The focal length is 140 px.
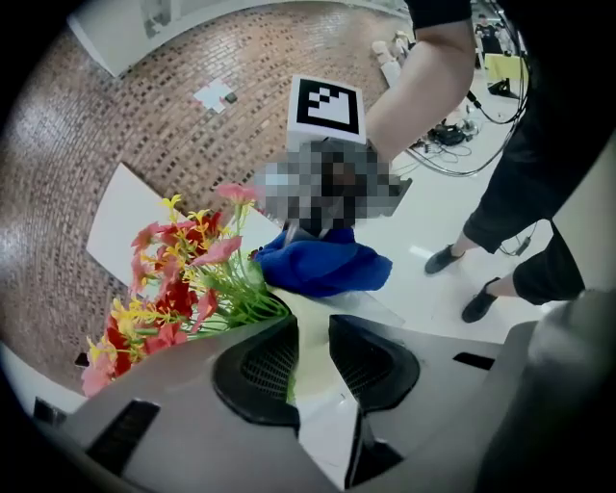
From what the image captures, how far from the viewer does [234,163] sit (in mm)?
1155

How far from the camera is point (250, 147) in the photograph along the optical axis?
1.183 m

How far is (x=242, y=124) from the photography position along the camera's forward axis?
1.047 metres

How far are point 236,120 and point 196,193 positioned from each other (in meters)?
0.760

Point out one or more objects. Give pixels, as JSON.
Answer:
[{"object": "flower pot", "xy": [311, 306]}]

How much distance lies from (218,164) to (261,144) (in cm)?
46.1

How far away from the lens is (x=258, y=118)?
3.613 feet

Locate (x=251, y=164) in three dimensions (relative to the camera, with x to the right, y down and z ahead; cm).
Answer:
(-58.5, -80.0, 125.3)

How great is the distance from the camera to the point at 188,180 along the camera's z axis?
0.971 m

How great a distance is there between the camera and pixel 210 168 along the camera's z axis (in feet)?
3.440

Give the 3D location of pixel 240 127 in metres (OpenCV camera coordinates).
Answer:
(-0.665, -1.103, 1.050)

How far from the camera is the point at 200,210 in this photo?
112.2cm

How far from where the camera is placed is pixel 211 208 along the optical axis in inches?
46.41
